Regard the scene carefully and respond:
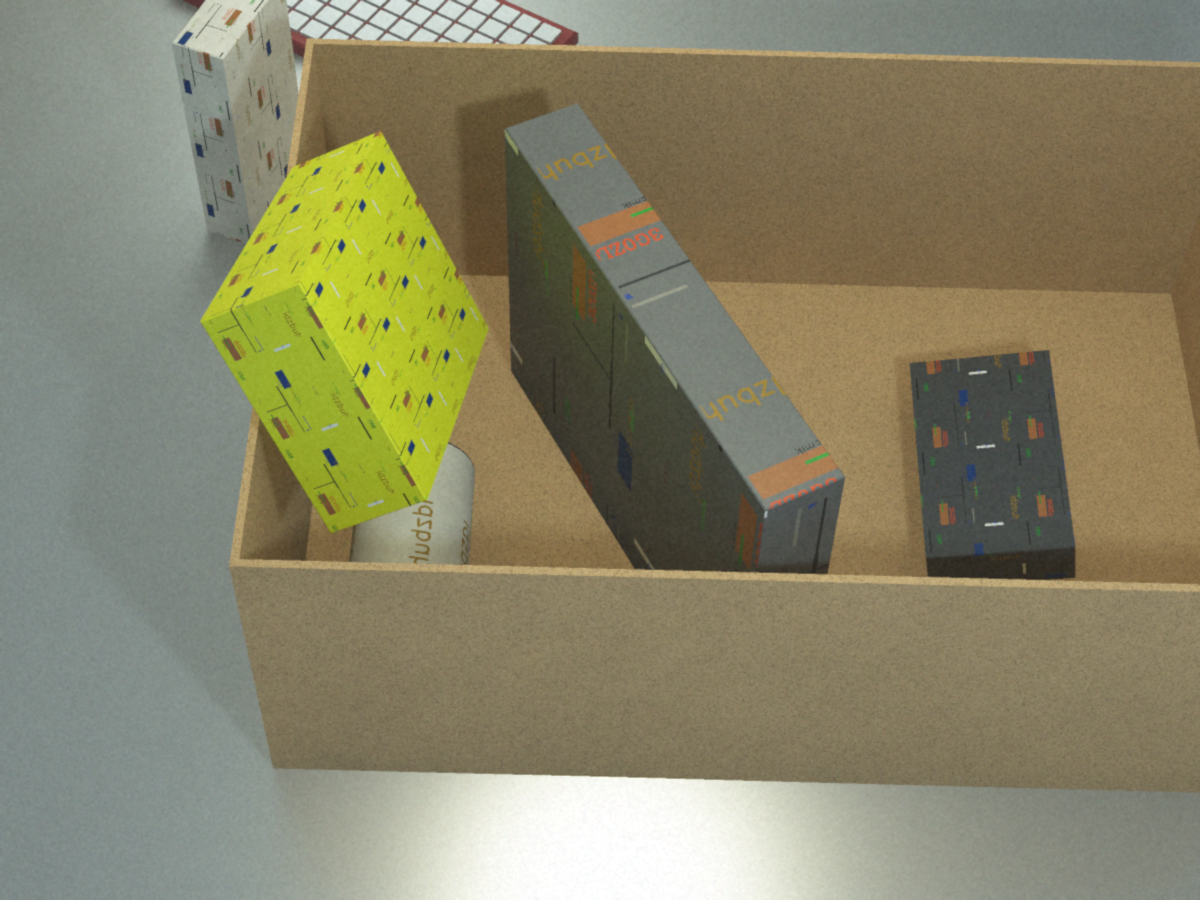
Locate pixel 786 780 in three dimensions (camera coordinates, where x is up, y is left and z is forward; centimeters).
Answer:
(-19.9, -11.2, 130.3)

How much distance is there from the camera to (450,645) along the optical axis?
3.892ft

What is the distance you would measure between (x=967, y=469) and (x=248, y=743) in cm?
48.6

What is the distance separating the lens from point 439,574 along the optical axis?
113.0cm

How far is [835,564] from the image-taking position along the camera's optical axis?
1.396 m

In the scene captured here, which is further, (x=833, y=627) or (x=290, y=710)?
(x=290, y=710)

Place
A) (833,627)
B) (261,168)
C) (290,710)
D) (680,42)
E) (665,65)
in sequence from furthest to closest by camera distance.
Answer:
(680,42) > (261,168) > (665,65) > (290,710) > (833,627)

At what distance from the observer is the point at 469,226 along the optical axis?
1497 mm

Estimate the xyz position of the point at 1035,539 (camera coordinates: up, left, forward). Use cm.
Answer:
(-5.6, -27.2, 135.0)

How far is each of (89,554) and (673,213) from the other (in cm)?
45.2

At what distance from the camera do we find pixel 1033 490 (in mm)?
1372

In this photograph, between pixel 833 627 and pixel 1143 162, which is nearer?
pixel 833 627

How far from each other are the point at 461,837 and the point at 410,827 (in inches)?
1.22

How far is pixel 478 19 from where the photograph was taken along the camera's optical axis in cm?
167.6

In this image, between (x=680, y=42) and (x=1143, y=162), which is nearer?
(x=1143, y=162)

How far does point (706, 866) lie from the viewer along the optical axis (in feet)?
4.168

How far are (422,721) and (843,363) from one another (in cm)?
42.3

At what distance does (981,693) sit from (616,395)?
27.6cm

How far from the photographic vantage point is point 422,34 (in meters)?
1.665

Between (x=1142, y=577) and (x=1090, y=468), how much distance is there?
0.293ft

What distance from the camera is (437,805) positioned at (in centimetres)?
129.1

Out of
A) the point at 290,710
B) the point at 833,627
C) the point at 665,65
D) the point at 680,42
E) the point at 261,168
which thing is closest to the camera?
the point at 833,627

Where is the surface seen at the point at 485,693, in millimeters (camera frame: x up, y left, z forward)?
(-138, 65, 1227)
